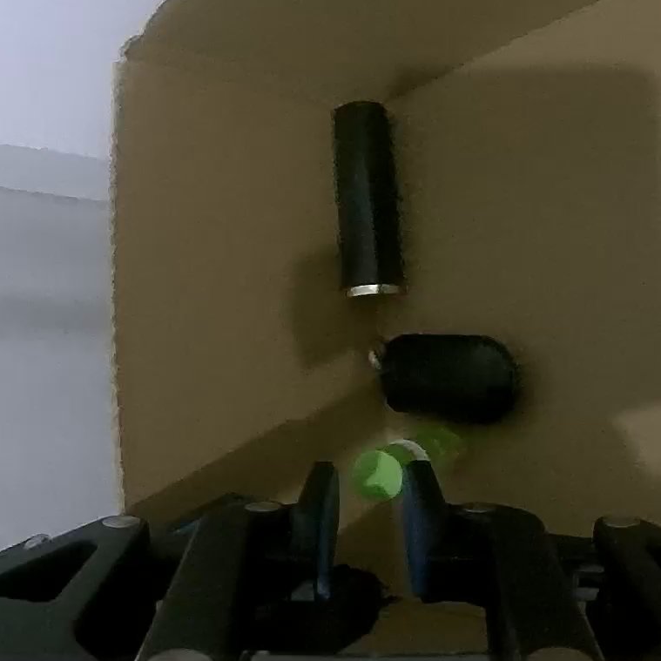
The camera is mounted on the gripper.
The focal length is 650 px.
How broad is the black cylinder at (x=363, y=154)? ~2.3 centimetres
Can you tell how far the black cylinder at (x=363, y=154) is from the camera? ~24.3 centimetres
